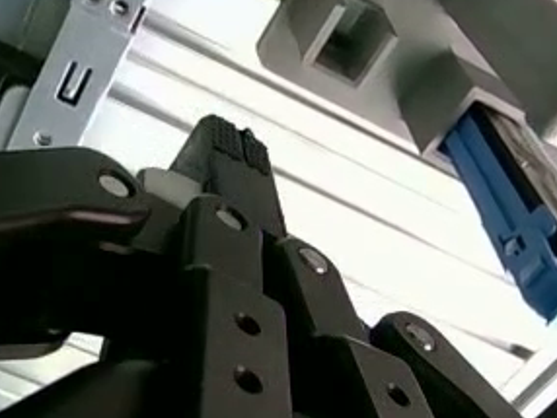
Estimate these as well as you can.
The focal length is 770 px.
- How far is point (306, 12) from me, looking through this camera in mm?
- About 341 mm.
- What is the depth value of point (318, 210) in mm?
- About 412 mm.
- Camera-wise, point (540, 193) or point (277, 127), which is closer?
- Point (540, 193).
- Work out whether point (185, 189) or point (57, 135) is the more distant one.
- Point (57, 135).
